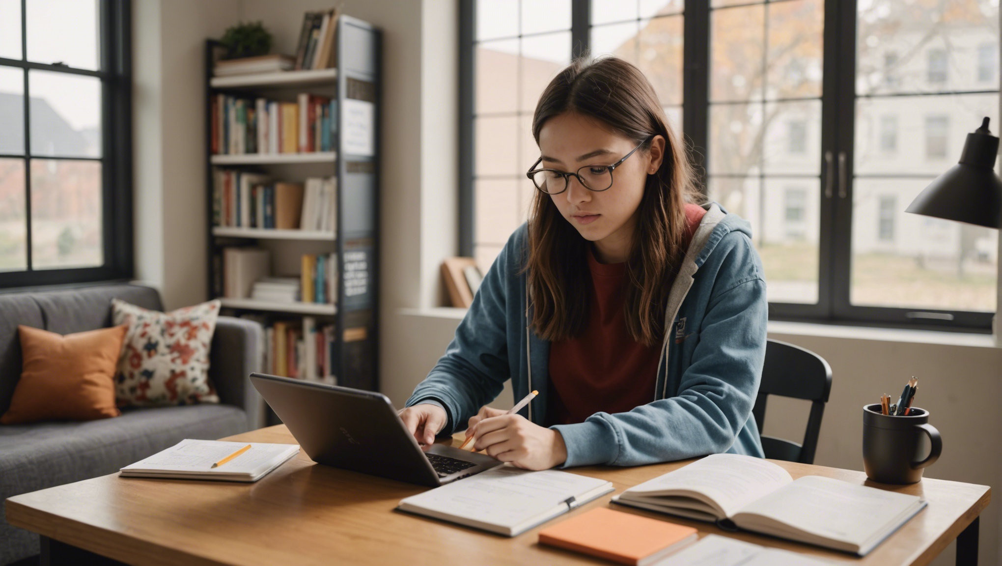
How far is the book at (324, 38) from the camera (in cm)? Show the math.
Opposite edges: (334, 7), (320, 69)
Actual size ≈ 26.8 cm
Size in the image = √((334 − 320)² + (69 − 7)²) = 64 px
Focal length ≈ 840 px
Distance from the camera = focal length × actual size / size in the image = 840 × 26.8 / 64 = 351.8 cm
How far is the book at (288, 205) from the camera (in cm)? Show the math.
Opposite edges: (288, 182), (287, 229)
Actual size ≈ 21.2 cm
Size in the image = √((288 − 287)² + (229 − 182)²) = 47 px
Distance from the camera = focal length × actual size / size in the image = 840 × 21.2 / 47 = 378.9 cm
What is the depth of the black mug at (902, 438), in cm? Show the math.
Opposite edges: (911, 408), (911, 483)
Actual size ≈ 11.0 cm
Size in the image = 483 − 408 = 75 px
Distance from the camera = focal length × actual size / size in the image = 840 × 11.0 / 75 = 123.2 cm
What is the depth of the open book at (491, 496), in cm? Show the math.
Opposite edges: (397, 507), (613, 488)
Actual size ≈ 29.4 cm
Size in the image = √((613 − 397)² + (507 − 488)²) = 217 px
Distance from the camera = focal length × actual size / size in the image = 840 × 29.4 / 217 = 113.8 cm
